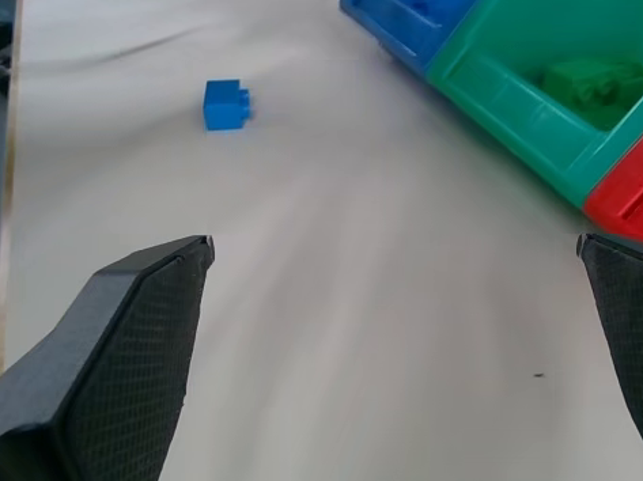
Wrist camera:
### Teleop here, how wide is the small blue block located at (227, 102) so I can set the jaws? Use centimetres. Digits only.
2.4

